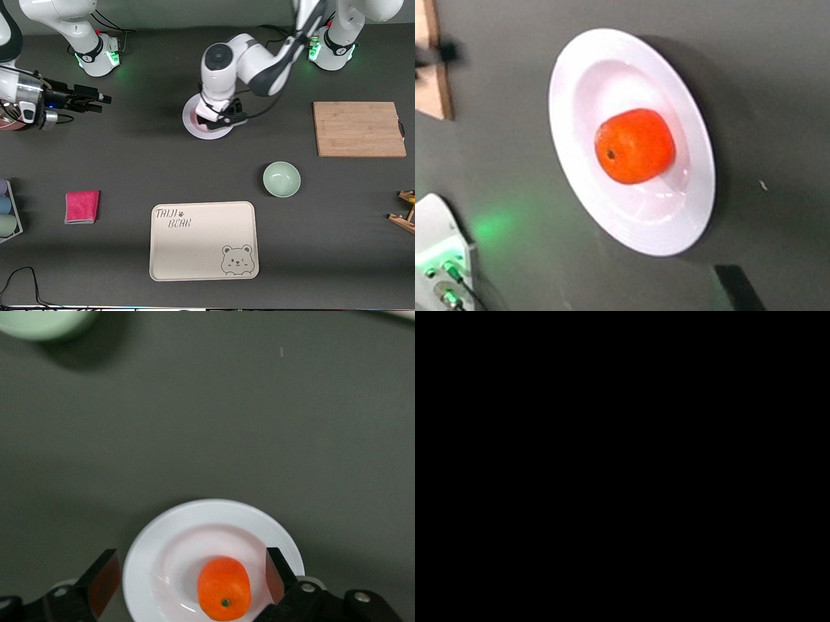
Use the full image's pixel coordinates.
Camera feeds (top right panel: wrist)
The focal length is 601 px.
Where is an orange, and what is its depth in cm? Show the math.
Position in the image: (634, 147)
Endpoints: (598, 159), (670, 135)
Apparent size = √((670 − 598)² + (159 − 135)²) = 76 px
Actual size ≈ 6.9 cm
Depth = focal length × actual size / apparent size = 601 × 6.9 / 76 = 54.6 cm
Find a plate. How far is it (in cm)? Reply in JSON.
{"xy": [596, 98], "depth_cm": 61.2}
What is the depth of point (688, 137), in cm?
49.5
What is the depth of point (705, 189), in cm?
49.5
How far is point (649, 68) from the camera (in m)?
0.509
